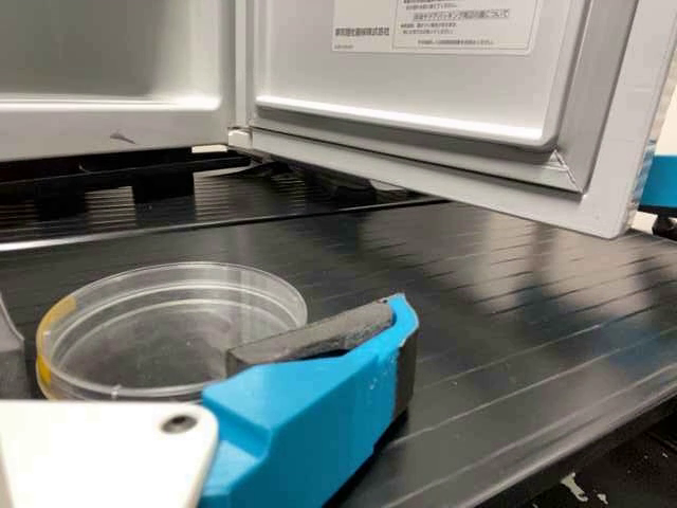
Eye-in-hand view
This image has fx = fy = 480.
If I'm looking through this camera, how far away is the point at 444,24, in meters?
Roughly 0.291 meters.
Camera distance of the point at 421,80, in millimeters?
Roughly 312 millimeters.
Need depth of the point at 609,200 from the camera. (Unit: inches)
Roughly 9.3 inches.
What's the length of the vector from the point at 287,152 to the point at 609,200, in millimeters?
Roughly 283 millimeters.
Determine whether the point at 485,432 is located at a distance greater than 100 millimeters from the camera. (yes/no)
Yes.
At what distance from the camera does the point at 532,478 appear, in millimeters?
Roughly 147 millimeters.
